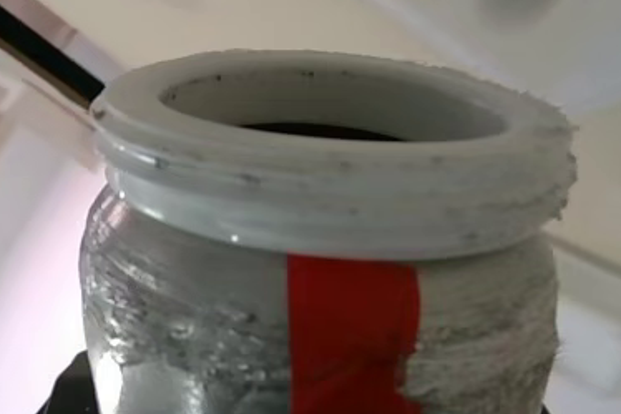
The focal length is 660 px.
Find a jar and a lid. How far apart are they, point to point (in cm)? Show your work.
Jar: at (317, 268), depth ≈ 5.4 cm
Lid: at (213, 172), depth ≈ 5.2 cm
Offset across the image ≈ 1.1 cm
Depth offset = 5.4 − 5.2 = 0.2 cm
Distance = √(offset across the image² + depth offset²) = √(1.1² + 0.2²) = 1.1 cm
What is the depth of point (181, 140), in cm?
5.4
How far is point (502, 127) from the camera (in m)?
0.07
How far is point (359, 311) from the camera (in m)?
0.05
